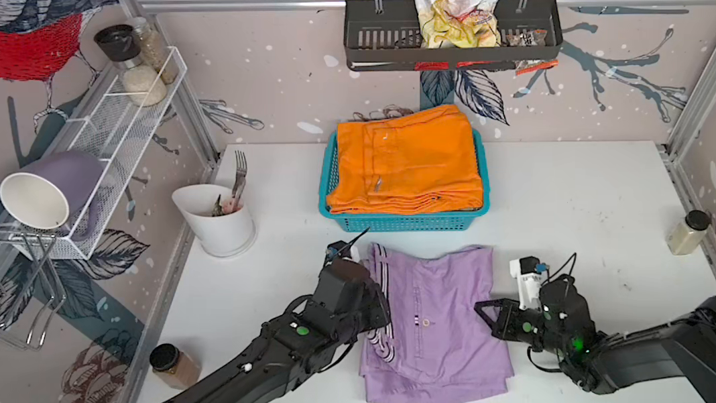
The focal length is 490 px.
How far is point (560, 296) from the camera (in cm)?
73.5
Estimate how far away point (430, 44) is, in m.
0.88
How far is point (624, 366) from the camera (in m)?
0.63
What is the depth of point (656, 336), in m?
0.57
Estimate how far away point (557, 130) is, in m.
1.24
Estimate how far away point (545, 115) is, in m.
1.23
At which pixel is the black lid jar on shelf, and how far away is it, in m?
(123, 43), 0.792 m
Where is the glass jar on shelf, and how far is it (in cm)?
(152, 44), 86.5 cm
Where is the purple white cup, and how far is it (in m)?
(51, 193), 0.621 m
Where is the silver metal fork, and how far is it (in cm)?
(239, 183), 103.1 cm
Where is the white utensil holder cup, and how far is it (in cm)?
(222, 224), 95.8 cm
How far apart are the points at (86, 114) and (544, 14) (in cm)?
82.9
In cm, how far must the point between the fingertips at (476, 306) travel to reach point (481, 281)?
4.8
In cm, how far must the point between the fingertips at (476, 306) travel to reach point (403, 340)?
15.1
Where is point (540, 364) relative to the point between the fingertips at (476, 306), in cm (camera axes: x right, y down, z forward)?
9.1, 6.9, -11.1
